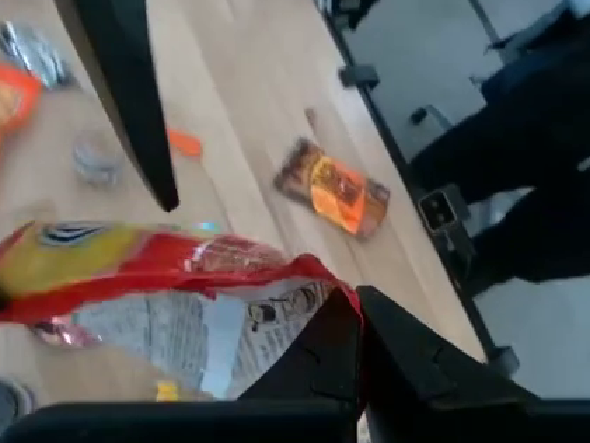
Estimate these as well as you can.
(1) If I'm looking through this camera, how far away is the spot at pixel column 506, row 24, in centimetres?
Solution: about 227.1 centimetres
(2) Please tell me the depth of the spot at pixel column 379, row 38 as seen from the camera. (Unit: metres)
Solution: about 1.855 metres
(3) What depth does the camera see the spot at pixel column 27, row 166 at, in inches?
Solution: about 15.7 inches
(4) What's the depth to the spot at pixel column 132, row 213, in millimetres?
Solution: about 421 millimetres
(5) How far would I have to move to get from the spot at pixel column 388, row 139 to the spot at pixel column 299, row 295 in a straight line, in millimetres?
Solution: about 498 millimetres
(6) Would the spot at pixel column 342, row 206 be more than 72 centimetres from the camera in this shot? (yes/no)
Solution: no
